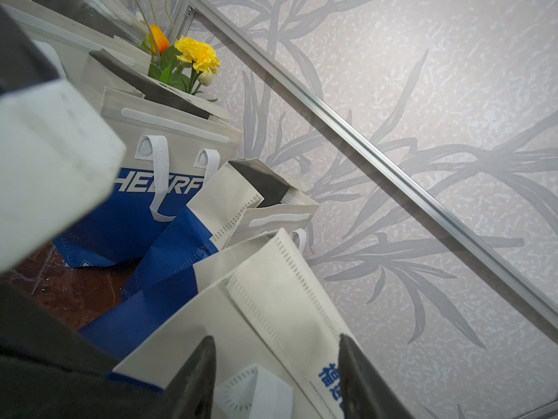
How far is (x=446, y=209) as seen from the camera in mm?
479

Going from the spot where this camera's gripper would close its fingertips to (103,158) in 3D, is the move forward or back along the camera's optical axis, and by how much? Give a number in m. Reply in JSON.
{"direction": "back", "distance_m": 0.043}

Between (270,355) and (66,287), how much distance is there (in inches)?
14.30

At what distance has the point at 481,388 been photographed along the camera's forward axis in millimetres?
535

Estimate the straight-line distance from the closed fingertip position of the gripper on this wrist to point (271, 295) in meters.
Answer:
0.02

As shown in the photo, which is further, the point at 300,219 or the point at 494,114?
the point at 494,114

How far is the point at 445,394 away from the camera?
56.3 centimetres

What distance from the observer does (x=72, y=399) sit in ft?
0.26

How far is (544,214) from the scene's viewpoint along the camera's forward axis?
0.46 metres

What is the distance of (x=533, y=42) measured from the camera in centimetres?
42.8

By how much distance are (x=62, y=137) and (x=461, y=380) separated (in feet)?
2.57

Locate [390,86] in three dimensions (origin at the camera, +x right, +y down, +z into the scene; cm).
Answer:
(24.2, -24.9, 51.8)

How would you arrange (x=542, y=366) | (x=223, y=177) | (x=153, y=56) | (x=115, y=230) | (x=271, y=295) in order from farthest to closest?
(x=542, y=366)
(x=153, y=56)
(x=115, y=230)
(x=223, y=177)
(x=271, y=295)

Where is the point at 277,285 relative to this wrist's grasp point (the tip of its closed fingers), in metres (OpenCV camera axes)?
(0.000, -0.018, 0.017)

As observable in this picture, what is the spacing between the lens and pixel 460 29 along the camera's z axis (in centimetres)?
46.1

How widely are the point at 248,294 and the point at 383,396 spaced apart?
0.199 feet

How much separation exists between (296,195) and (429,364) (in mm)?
532

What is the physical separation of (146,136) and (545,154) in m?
0.68

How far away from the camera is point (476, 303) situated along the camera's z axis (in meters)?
0.52

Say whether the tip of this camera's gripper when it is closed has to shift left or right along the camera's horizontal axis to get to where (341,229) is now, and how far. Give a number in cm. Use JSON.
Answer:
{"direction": "right", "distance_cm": 15.9}

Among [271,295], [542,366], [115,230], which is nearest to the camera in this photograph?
[271,295]

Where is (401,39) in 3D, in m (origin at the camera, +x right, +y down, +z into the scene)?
(0.256, -0.331, 0.498)

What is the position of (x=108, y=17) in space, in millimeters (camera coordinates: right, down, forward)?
(-258, -270, 354)

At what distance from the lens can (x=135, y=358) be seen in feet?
0.33

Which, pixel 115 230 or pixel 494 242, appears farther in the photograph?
pixel 494 242

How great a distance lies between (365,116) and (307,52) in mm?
201

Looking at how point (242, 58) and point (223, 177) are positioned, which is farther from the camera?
point (242, 58)
